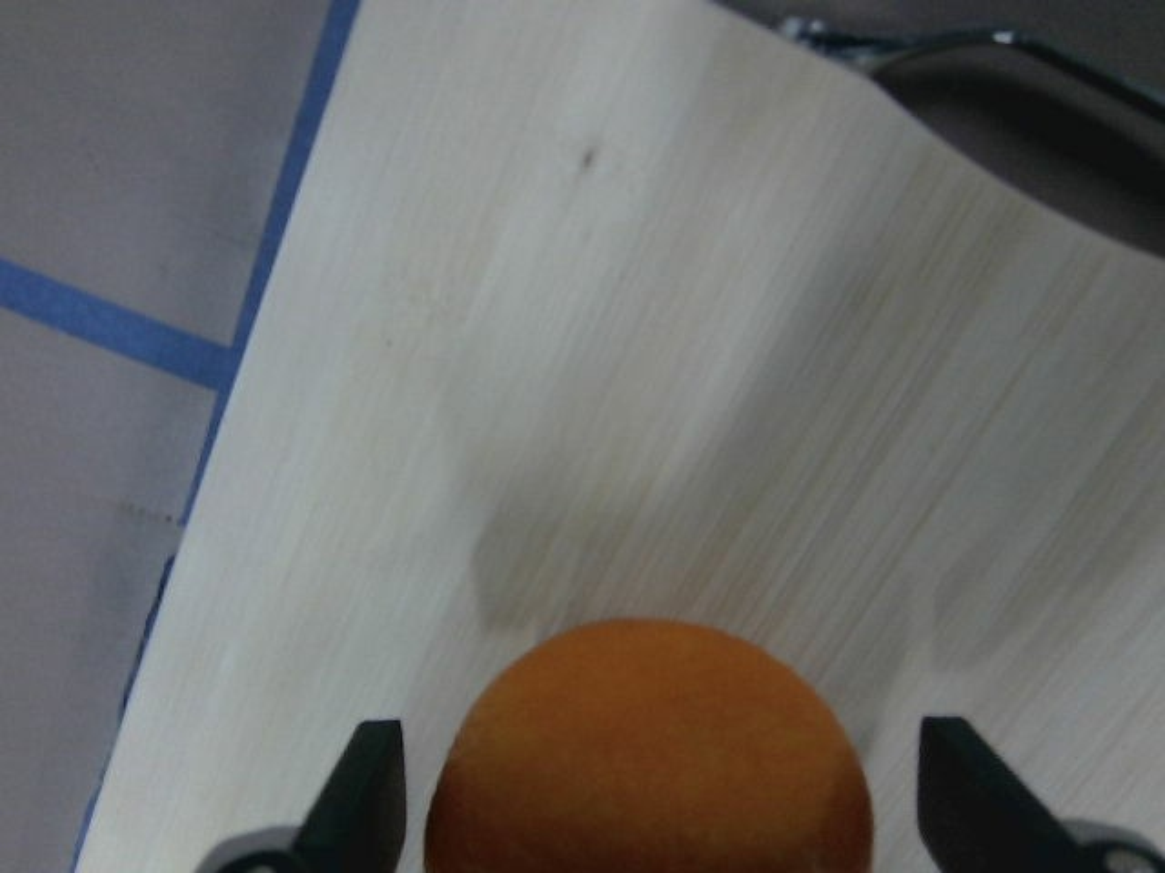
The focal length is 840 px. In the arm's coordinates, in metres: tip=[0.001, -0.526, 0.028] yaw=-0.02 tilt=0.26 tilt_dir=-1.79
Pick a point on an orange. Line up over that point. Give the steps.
Orange: pixel (638, 746)
Where the gripper would land: (651, 705)
Gap right in the image ~ -0.004 m
Gap up in the image ~ 0.028 m (as if seen from straight overhead; perspective puts the point's pixel below the landing spot)
Image right, in the arm's axes = (cos(yaw), sin(yaw)) = (cos(-0.02), sin(-0.02)) = (1.000, -0.020)
Image up, in the arm's axes = (-sin(yaw), cos(yaw)) = (0.020, 1.000)
Move = gap right * image right + gap up * image up = -0.004 * (1.000, -0.020) + 0.028 * (0.020, 1.000) = (-0.003, 0.028) m
New position = tip + move = (0.001, -0.526) + (-0.003, 0.028) = (-0.002, -0.498) m
Distance to move = sqrt((-0.003)**2 + 0.028**2) = 0.028 m
Lined up before the move (within 0.02 m)? 0.028 >= 0.02, so no
